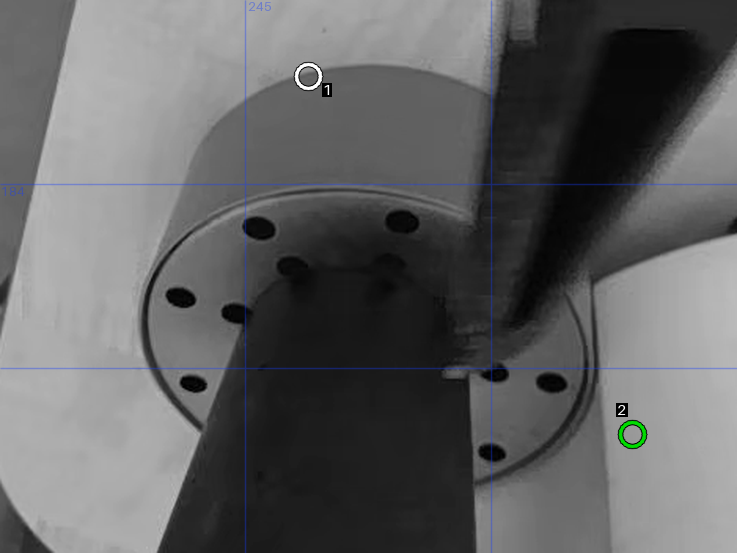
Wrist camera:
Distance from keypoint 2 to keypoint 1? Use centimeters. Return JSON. {"estimate_cm": 12.8}
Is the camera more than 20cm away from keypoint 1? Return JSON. {"estimate": true}
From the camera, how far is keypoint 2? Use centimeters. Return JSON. {"estimate_cm": 25.8}
